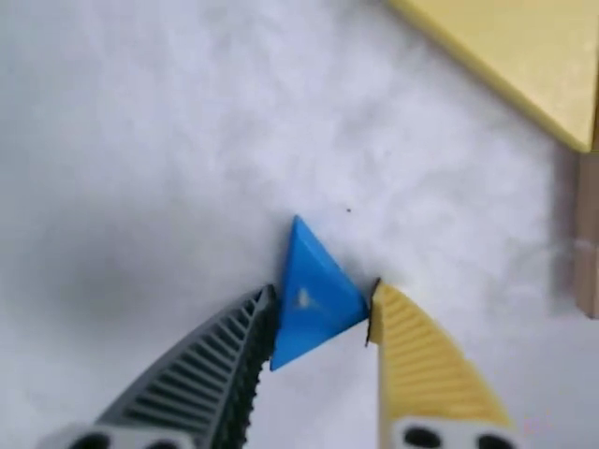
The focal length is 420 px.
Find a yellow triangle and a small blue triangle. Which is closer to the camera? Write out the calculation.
Yellow triangle: pixel (514, 56), depth ≈ 8.7 cm
Small blue triangle: pixel (313, 296), depth ≈ 11.3 cm
Depths: 8.7 < 11.3
Answer: yellow triangle
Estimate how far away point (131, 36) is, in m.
0.094
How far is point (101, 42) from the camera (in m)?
0.094
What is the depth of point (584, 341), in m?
0.130
